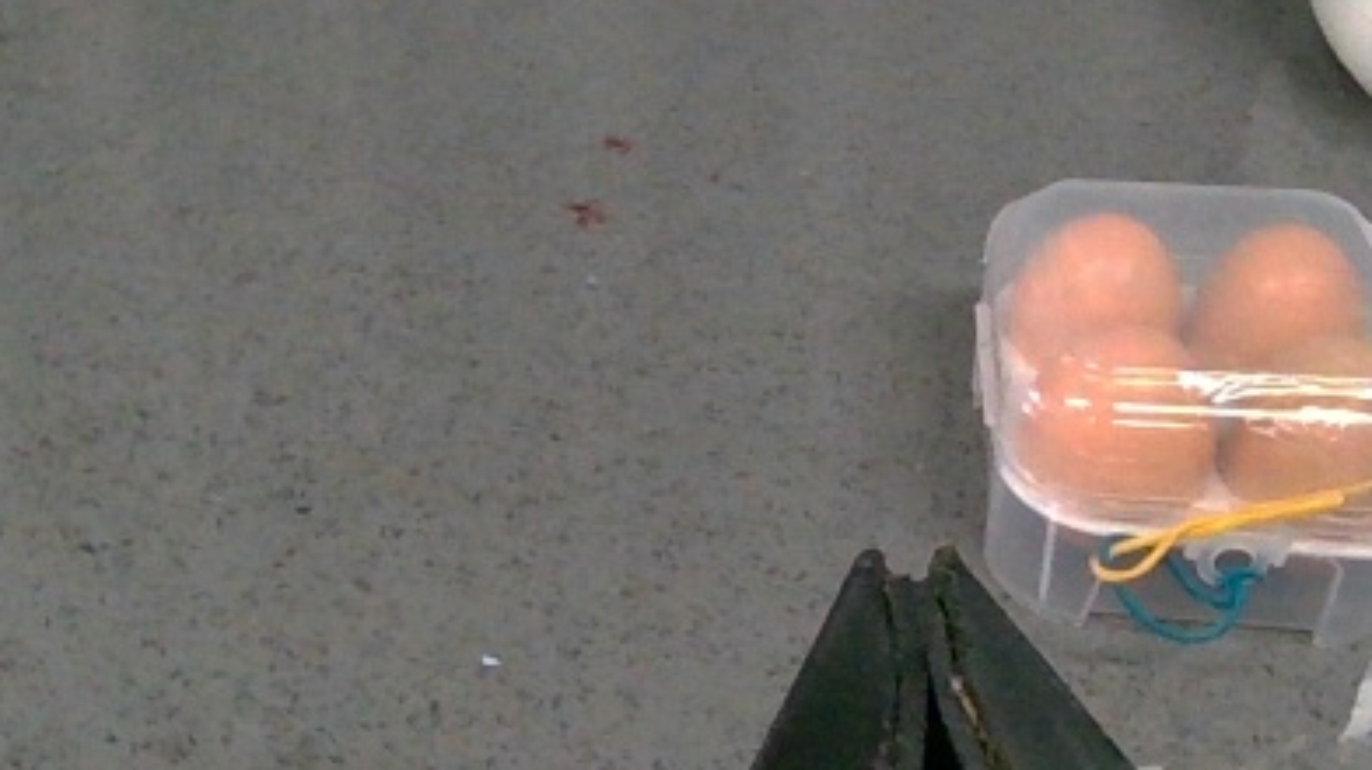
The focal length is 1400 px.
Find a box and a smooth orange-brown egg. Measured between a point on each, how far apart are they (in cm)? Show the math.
Box: pixel (1226, 411), depth ≈ 29.4 cm
Smooth orange-brown egg: pixel (1100, 271), depth ≈ 33.5 cm
Gap across the image ≈ 3.5 cm
Depth gap = 33.5 - 29.4 = 4.1 cm
Straight-line distance = sqrt(gap across the image^2 + depth gap^2) = sqrt(3.5^2 + 4.1^2) = 5.4 cm
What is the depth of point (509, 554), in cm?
32.8
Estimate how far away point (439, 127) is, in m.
0.500
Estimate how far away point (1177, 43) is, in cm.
59.9
